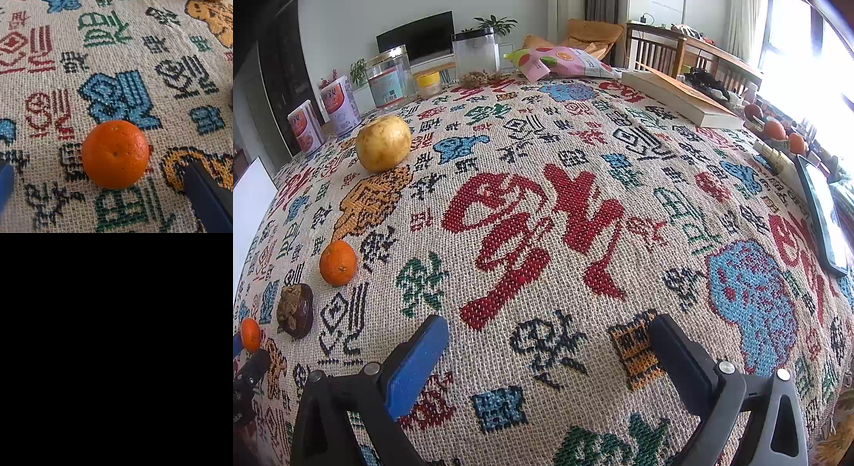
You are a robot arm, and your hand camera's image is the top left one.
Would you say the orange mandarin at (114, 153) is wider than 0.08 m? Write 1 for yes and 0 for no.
0
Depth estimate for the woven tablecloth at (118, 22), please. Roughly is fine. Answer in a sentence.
I'd estimate 0.20 m.
